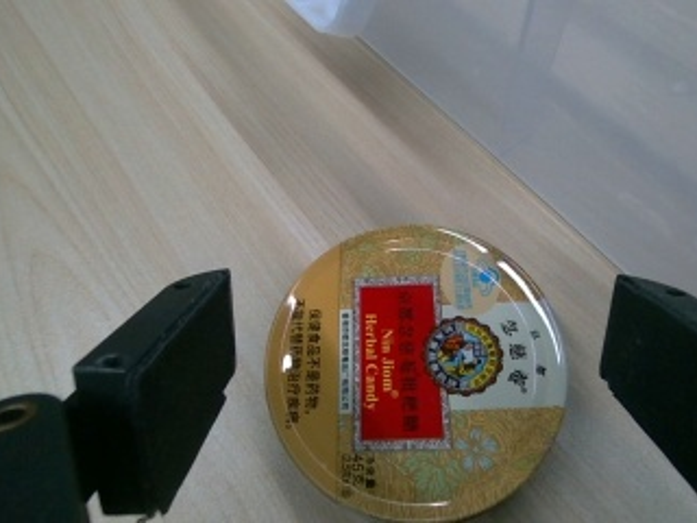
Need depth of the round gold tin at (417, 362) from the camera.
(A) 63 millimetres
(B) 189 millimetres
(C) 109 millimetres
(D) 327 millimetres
C
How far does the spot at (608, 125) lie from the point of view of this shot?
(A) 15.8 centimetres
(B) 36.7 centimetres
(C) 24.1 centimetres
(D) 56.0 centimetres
A
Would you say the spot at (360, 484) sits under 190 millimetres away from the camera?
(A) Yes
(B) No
A
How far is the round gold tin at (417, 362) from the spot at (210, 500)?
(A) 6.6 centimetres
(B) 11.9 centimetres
A
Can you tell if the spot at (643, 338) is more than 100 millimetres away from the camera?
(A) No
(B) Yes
A
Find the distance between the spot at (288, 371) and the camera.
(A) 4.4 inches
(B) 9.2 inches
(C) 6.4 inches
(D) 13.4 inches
A
